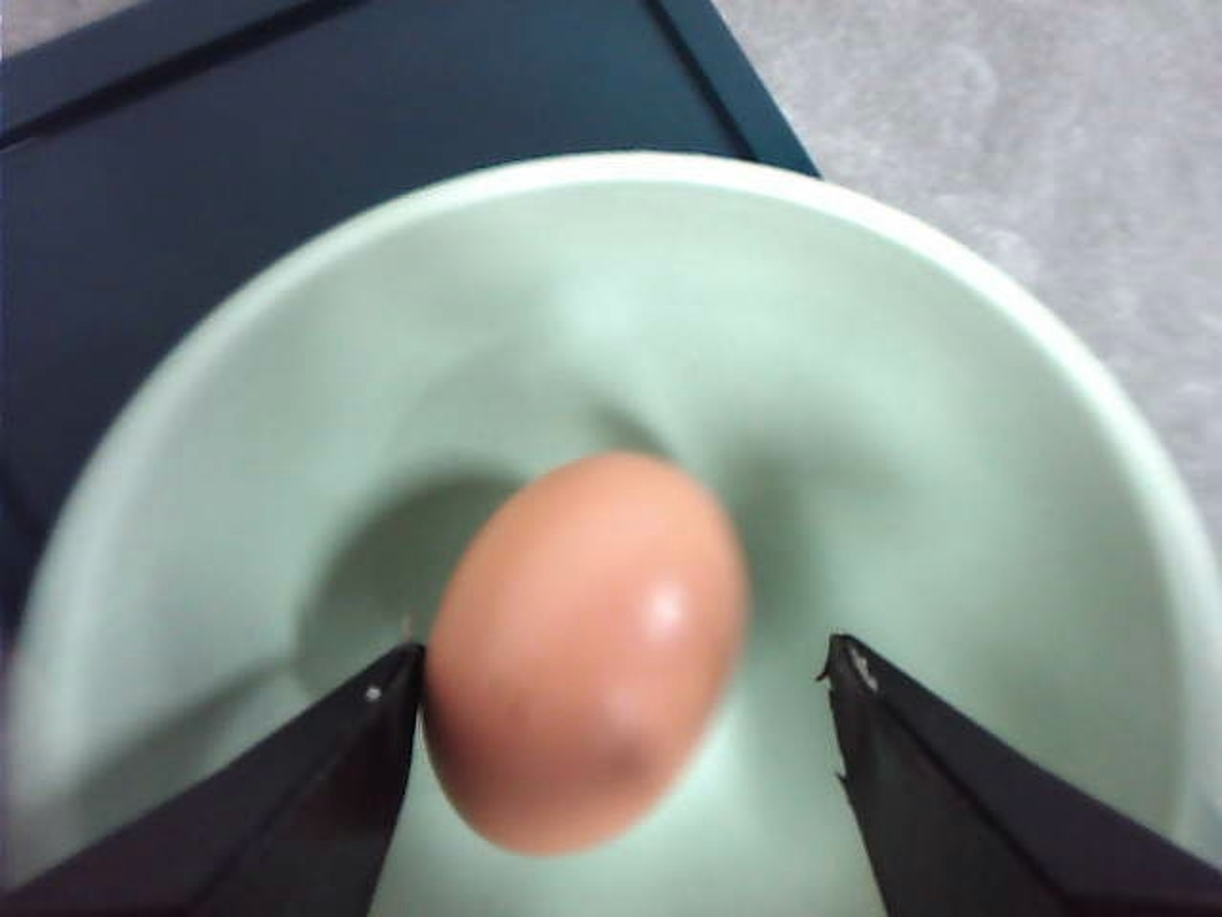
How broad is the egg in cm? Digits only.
3.8
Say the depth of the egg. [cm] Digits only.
10.5
